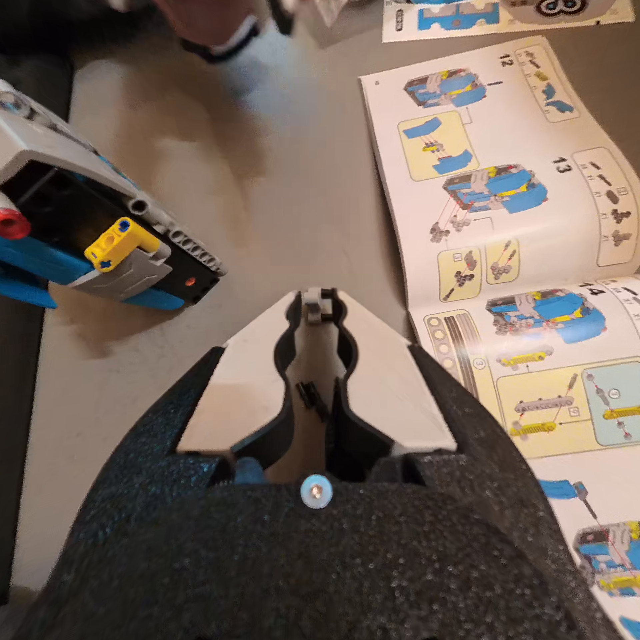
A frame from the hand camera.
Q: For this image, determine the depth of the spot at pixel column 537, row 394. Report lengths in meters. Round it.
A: 0.14
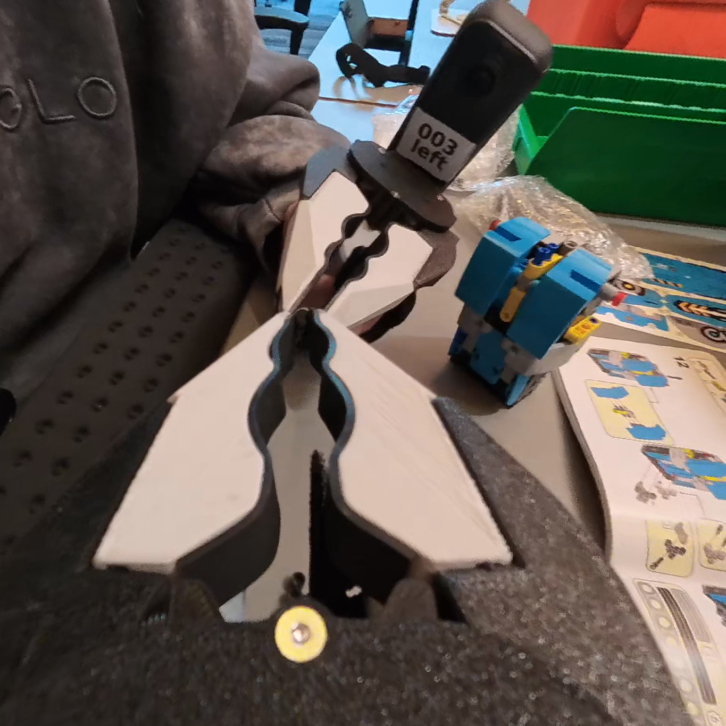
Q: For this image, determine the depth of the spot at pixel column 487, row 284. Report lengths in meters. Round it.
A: 0.25
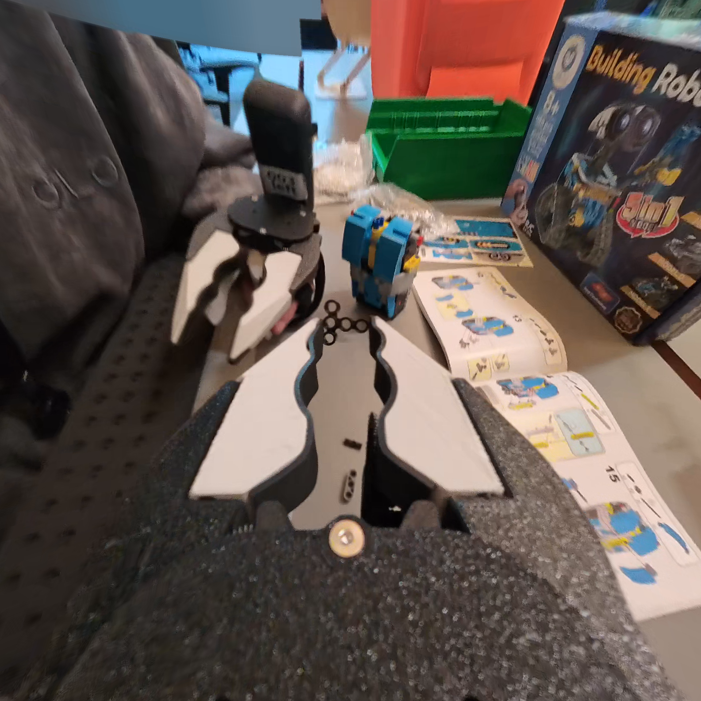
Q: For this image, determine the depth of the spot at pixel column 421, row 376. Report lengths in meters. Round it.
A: 0.10
